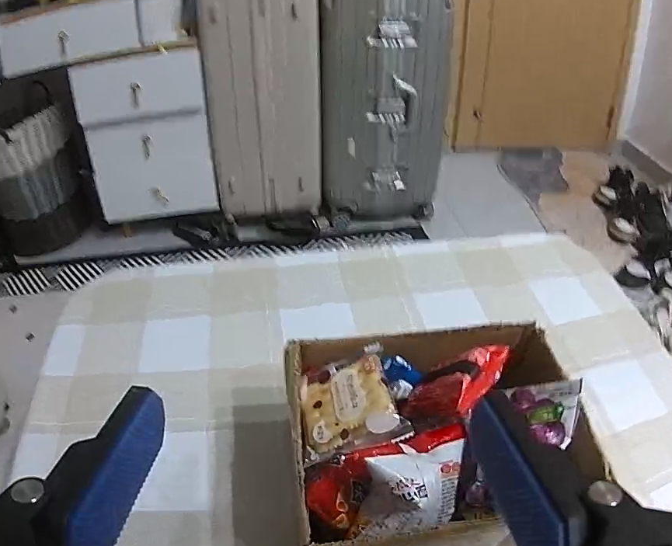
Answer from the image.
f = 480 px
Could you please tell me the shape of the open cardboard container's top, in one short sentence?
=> The top of the open cardboard container is rectangular.
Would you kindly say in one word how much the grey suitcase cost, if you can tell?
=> Unknown
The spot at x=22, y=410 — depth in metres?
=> Estimated at 1.099 metres.
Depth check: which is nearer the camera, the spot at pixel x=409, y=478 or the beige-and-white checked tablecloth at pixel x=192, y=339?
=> The spot at pixel x=409, y=478 is the nearer one.
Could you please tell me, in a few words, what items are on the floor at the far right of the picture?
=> Several dark shoes
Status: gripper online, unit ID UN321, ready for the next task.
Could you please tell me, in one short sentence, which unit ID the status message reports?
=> The reported unit ID is UN321.
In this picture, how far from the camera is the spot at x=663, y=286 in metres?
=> I'd estimate 1.571 metres.
